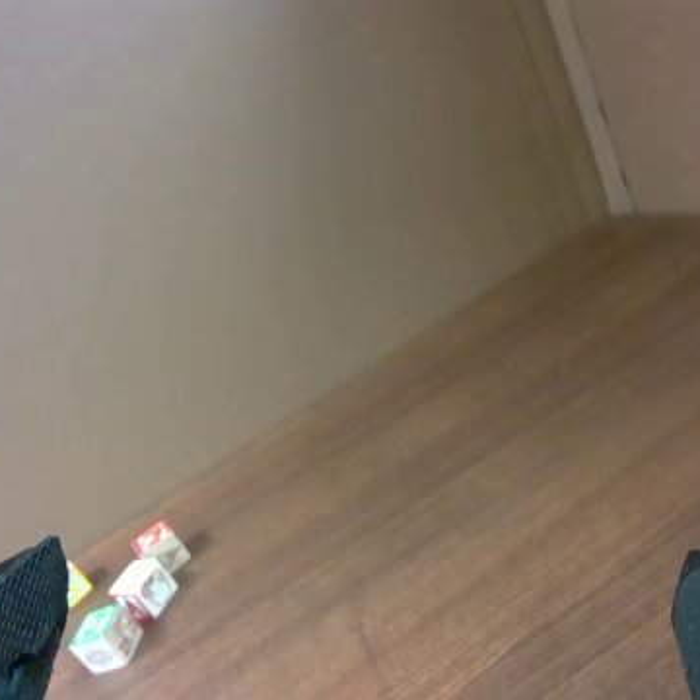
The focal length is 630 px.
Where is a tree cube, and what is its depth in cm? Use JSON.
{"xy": [107, 638], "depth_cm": 41.5}
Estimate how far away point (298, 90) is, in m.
0.575
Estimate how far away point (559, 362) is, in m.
0.499
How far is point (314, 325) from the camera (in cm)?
63.2
